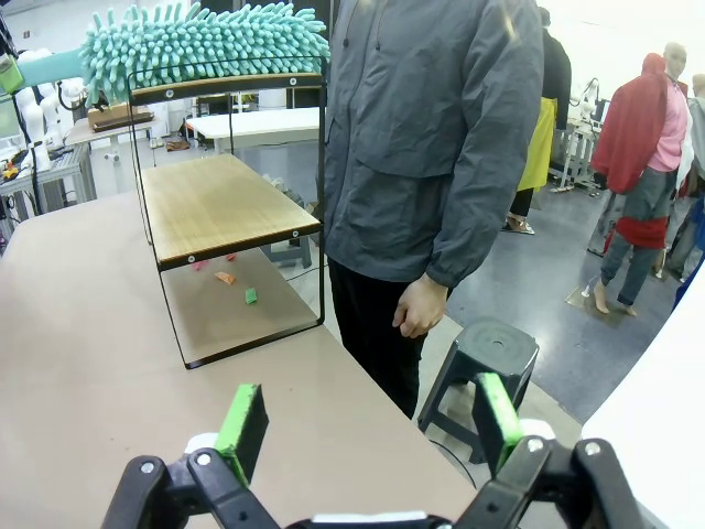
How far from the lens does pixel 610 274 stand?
6.656 ft

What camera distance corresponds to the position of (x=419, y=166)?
60.2cm

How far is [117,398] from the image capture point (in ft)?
1.395

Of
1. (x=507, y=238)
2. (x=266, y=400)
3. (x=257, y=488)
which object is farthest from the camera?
(x=507, y=238)

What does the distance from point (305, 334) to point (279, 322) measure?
0.048 meters

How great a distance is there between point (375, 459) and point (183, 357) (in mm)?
282

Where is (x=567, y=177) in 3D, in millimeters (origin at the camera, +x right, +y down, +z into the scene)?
(2743, -1261, 4435)

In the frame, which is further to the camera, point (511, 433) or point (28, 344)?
point (28, 344)

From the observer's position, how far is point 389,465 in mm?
384

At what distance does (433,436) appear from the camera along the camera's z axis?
4.441ft

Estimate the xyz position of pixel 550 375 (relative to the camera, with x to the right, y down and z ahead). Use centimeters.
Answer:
(92.8, 46.0, 166.6)

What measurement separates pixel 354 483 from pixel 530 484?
33.1 centimetres

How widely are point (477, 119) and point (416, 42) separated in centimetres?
15.0

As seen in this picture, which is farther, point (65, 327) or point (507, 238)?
point (507, 238)

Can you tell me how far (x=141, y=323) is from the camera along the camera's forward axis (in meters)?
0.551

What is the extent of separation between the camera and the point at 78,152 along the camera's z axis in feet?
6.571

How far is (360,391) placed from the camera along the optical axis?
47.4 centimetres

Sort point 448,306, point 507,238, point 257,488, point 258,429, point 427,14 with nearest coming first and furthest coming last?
point 258,429, point 257,488, point 427,14, point 448,306, point 507,238

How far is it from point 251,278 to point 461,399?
1.063 meters

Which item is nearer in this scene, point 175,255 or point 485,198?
point 175,255

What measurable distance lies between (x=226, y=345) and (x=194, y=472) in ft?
1.512

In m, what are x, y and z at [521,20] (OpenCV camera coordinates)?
(0.238, -0.360, 0.439)

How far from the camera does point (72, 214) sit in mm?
897
